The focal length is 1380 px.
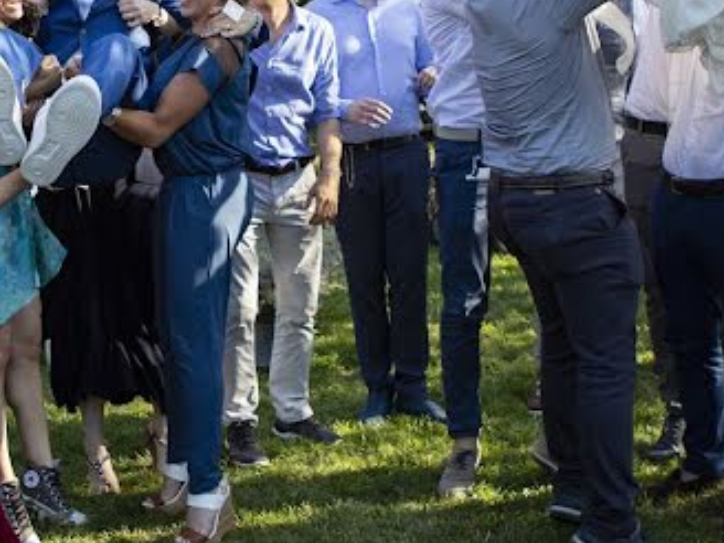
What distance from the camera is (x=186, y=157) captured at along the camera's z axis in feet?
14.9

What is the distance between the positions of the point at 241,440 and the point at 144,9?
2124 mm

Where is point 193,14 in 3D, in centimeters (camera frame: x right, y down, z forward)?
(-55, -84, 444)

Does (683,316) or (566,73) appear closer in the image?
(566,73)

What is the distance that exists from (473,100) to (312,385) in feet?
6.28

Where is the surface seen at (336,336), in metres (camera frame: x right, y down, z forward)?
(-0.15, 0.37, 8.07)

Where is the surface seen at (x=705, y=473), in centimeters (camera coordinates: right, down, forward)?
(124, 72, 524)

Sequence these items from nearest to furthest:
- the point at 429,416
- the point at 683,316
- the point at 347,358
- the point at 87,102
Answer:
the point at 87,102 < the point at 683,316 < the point at 429,416 < the point at 347,358

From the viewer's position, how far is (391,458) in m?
5.77

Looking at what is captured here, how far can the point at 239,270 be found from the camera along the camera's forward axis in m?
5.68

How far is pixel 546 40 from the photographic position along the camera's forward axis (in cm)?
412

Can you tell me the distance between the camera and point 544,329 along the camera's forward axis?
4.81m

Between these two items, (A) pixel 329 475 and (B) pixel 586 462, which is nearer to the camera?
(B) pixel 586 462

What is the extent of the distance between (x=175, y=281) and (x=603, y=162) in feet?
4.78

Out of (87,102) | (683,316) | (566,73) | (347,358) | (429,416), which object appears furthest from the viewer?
(347,358)

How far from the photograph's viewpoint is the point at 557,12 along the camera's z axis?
401cm

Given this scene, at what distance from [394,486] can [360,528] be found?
494 mm

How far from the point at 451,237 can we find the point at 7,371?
1.92 m

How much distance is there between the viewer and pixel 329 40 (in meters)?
6.04

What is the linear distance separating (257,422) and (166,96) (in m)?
2.25

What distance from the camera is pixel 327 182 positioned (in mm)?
5960

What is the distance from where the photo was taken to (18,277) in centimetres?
477
